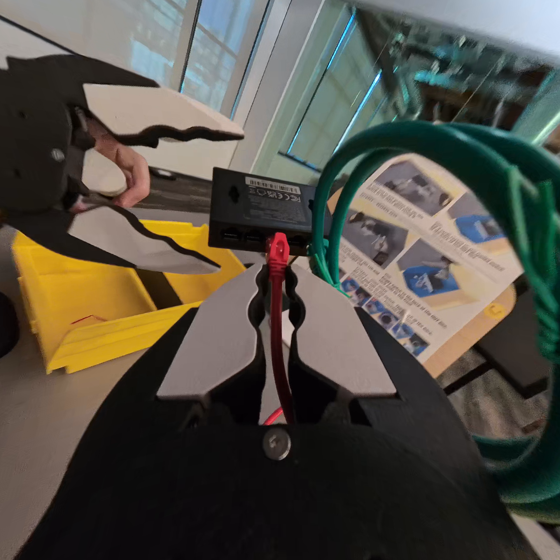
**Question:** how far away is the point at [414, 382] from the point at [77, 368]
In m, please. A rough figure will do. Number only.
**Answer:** 0.4

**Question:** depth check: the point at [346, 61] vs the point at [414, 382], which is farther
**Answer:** point at [346, 61]

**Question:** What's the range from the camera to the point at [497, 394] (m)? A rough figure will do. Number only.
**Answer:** 2.6

